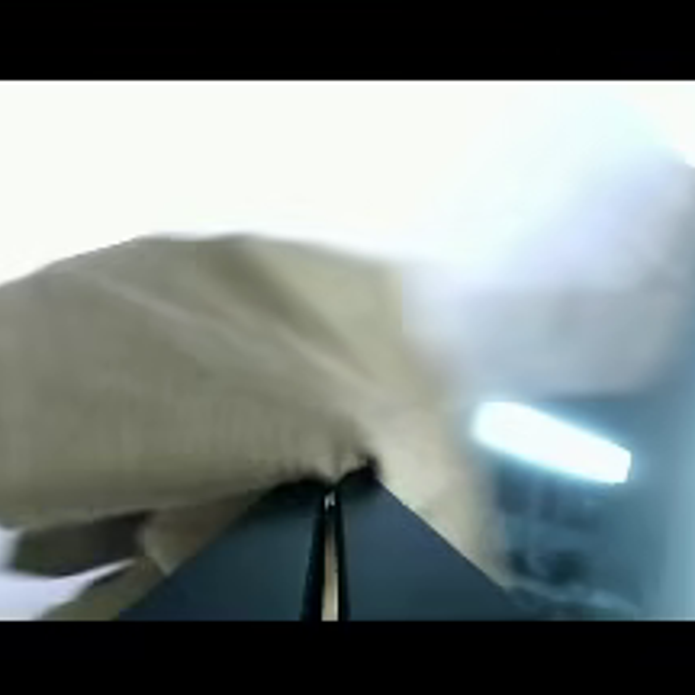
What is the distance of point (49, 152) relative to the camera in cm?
25.4

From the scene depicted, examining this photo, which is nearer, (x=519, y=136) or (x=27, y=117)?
(x=27, y=117)

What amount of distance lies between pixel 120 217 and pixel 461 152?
18.0cm

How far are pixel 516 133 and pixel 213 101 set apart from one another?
179 millimetres

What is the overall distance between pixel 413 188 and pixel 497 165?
0.061 metres

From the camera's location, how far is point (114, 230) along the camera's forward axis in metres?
0.269

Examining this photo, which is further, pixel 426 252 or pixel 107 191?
pixel 426 252

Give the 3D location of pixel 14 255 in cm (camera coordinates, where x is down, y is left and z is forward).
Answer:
(-3.0, 10.8, 24.8)

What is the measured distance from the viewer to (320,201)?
326mm

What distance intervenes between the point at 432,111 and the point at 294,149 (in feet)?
0.278

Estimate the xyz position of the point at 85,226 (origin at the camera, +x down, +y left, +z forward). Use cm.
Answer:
(-4.1, 8.9, 26.2)

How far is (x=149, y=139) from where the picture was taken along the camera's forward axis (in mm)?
276

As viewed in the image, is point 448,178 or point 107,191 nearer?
point 107,191

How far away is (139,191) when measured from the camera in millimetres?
275

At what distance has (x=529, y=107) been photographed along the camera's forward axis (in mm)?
411

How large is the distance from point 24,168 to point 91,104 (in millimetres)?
33

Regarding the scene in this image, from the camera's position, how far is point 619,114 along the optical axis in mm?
464

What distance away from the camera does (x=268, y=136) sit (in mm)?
308

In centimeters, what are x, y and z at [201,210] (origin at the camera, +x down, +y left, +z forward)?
(-5.1, 5.5, 29.0)

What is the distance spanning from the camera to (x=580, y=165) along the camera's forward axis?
0.440 meters
